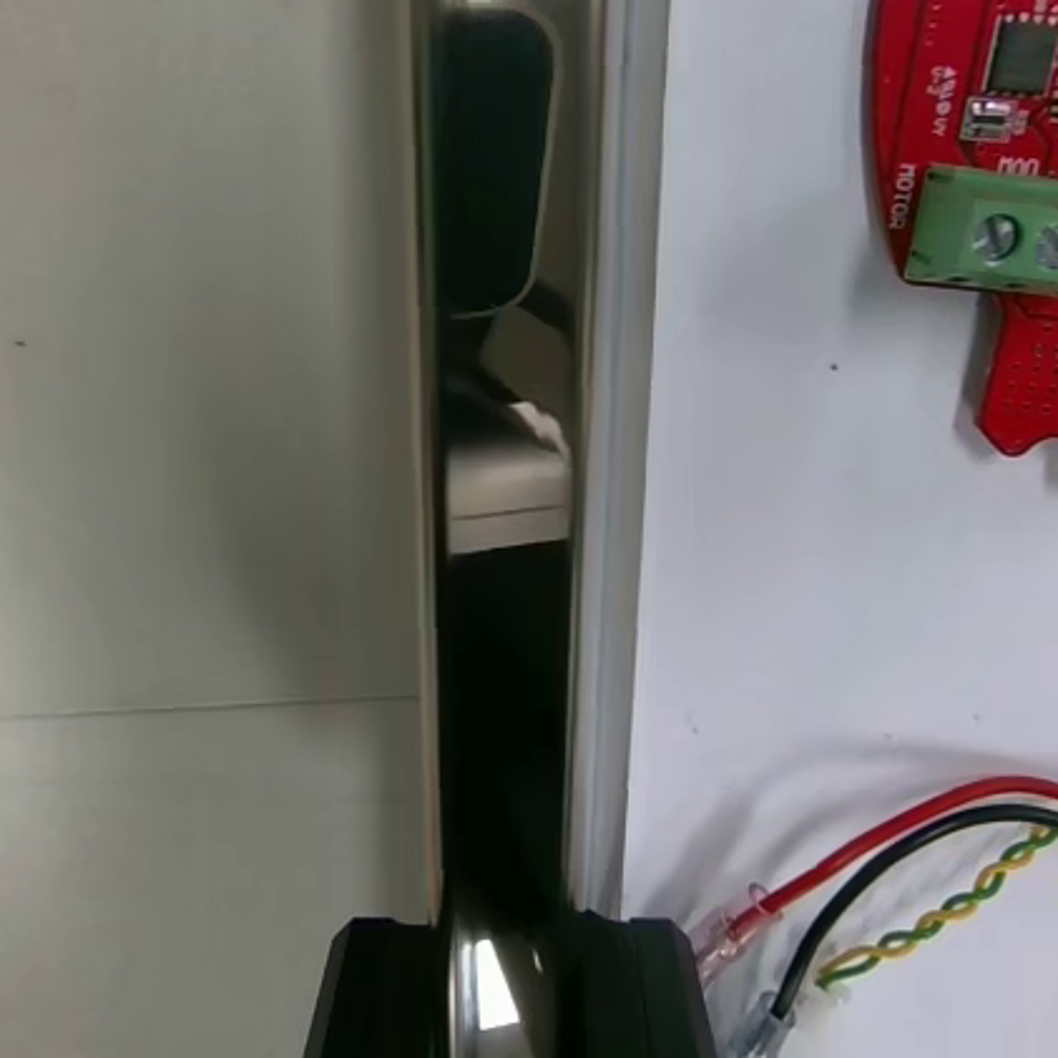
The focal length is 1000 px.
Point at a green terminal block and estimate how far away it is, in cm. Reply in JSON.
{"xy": [961, 224], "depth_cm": 9.8}
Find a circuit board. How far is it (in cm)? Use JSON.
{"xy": [1006, 11], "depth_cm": 9.5}
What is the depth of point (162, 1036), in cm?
13.5
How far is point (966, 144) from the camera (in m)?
0.099
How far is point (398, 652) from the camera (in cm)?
11.6
